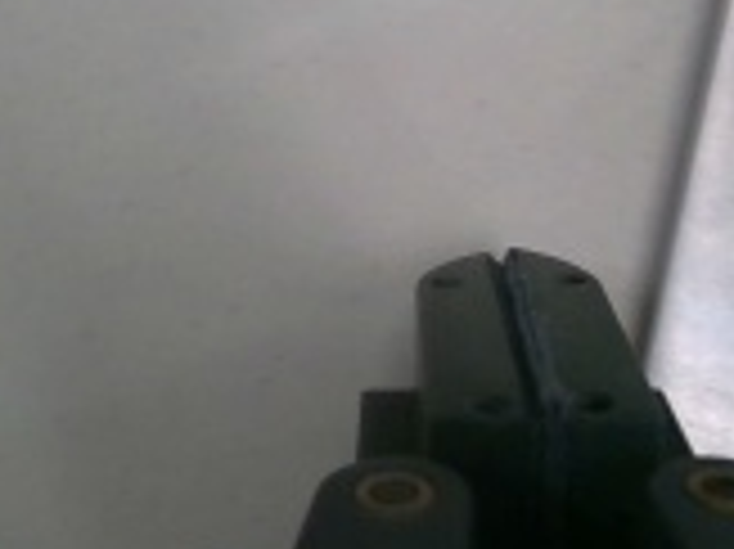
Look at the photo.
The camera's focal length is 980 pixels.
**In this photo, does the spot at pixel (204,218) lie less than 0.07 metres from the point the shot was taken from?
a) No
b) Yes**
a)

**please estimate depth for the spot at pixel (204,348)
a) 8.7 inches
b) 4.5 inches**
b)

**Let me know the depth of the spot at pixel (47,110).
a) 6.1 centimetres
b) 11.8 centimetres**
b)

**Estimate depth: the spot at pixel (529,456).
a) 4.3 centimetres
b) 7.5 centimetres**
b)

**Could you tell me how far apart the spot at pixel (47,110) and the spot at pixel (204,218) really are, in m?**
0.023 metres

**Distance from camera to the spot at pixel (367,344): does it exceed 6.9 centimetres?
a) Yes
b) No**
a)

